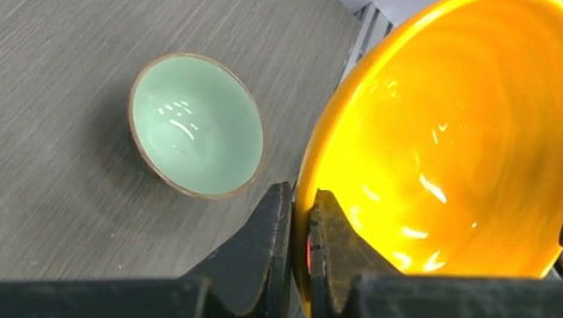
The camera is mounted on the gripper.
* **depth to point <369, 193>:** 18 centimeters.
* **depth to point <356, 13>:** 76 centimeters.
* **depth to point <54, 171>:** 38 centimeters.
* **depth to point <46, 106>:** 39 centimeters.
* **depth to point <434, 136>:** 18 centimeters.
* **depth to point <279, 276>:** 10 centimeters.
